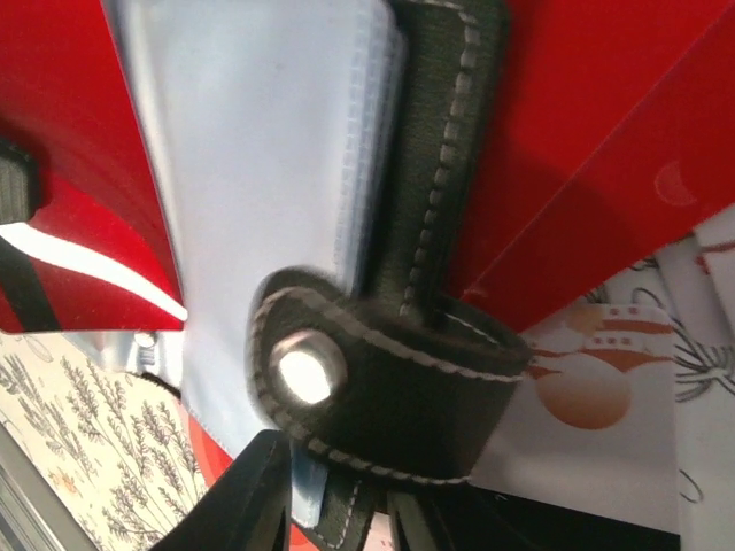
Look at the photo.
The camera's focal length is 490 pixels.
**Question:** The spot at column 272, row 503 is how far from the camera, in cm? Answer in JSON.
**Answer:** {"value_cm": 7}

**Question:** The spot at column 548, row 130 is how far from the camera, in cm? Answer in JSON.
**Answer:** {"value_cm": 6}

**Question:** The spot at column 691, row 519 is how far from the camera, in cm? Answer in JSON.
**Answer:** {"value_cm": 7}

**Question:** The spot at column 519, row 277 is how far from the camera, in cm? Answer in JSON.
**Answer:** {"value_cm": 7}

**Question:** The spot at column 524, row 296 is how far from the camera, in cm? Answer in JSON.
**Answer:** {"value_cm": 7}

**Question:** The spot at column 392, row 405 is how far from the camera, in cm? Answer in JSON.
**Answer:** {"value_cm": 6}

